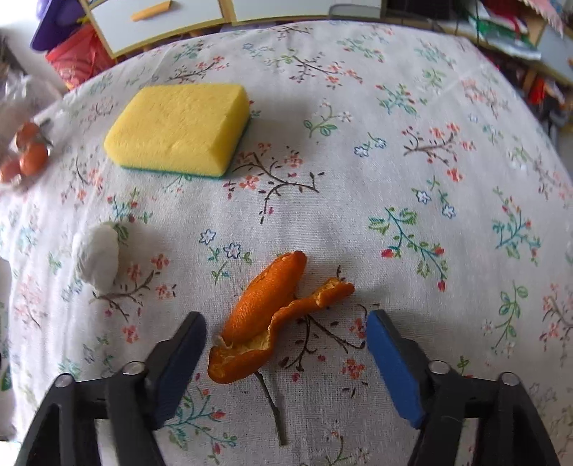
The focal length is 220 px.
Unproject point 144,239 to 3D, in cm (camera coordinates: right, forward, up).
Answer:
(-8.3, 12.9, 0.0)

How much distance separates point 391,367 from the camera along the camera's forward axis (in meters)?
0.08

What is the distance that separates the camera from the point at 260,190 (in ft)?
0.44

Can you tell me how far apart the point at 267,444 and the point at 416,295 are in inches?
4.29

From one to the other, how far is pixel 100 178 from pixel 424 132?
0.24 metres

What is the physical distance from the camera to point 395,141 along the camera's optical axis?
139 millimetres

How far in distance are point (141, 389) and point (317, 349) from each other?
3.09 inches

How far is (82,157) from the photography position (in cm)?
15.6

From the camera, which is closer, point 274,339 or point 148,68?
point 274,339

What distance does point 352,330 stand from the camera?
0.11 m

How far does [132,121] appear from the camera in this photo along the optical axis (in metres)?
0.12

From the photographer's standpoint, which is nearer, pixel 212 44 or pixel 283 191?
pixel 283 191

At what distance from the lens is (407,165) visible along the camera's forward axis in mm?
133

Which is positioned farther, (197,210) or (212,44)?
(212,44)

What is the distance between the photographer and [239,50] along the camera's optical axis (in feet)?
0.60

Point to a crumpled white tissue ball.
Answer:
(97, 256)

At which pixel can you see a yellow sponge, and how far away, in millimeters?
(179, 127), 115 millimeters

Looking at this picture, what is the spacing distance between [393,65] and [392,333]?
0.21 meters

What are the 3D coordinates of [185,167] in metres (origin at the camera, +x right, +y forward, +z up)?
(-0.058, 0.131, 0.042)
